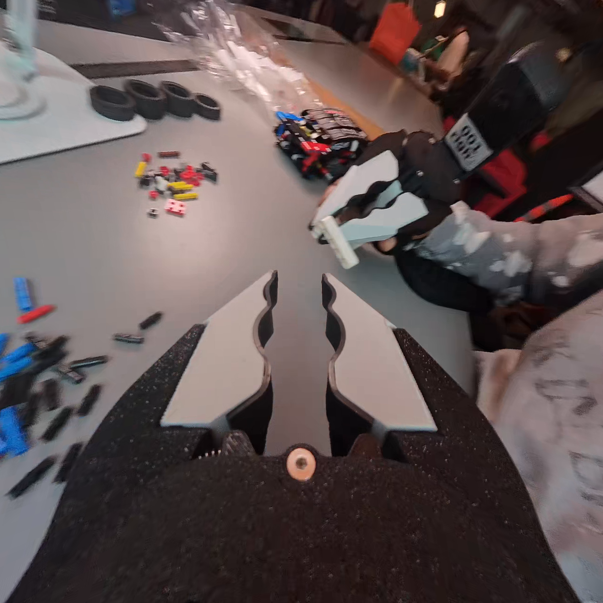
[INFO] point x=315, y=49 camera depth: 830 mm.
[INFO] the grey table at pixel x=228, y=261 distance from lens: 239 mm.
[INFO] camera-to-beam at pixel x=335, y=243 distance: 175 mm.
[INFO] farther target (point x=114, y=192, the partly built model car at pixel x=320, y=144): The partly built model car at pixel x=320, y=144.
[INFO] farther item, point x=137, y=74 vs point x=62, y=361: Point x=137, y=74.
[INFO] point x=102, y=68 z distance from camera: 330 mm.
